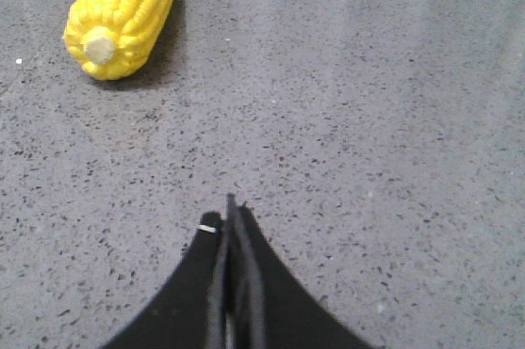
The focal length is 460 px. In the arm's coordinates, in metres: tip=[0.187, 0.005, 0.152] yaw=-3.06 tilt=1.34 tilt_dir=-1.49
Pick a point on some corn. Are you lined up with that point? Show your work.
Corn: at (117, 17)
Where the gripper would land if lowered vertically: (236, 346)
Offset right in the picture ~ -0.055 m
Offset up in the picture ~ 0.146 m
Picture right, in the arm's axes = (cos(yaw), sin(yaw)) = (cos(-3.06), sin(-3.06)) = (-0.997, -0.082)
Picture up, in the arm's axes = (-sin(yaw), cos(yaw)) = (0.082, -0.997)
Move = offset right * picture right + offset up * picture up = -0.055 * (-0.997, -0.082) + 0.146 * (0.082, -0.997) = (0.067, -0.141) m
Target = tip + move = (0.187, 0.005) + (0.067, -0.141) = (0.254, -0.136) m
Length of the move = sqrt(0.067**2 + (-0.141)**2) = 0.156 m
Lined up (within 0.02 m)? 0.156 >= 0.02, so no
